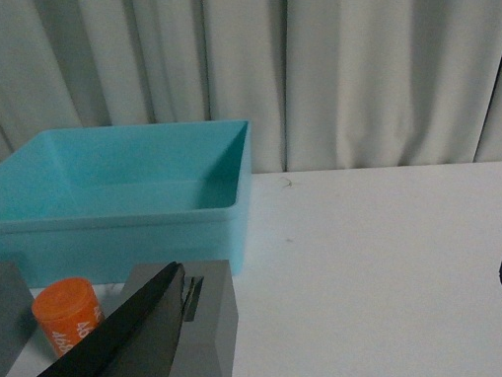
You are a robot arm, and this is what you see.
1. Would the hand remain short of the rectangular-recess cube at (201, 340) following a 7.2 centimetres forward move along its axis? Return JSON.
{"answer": true}
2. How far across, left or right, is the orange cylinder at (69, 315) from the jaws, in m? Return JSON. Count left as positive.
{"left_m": 0.195}
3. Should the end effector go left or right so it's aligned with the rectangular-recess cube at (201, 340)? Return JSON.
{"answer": "left"}
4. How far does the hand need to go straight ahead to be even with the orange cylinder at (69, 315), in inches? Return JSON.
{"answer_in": 5.7}
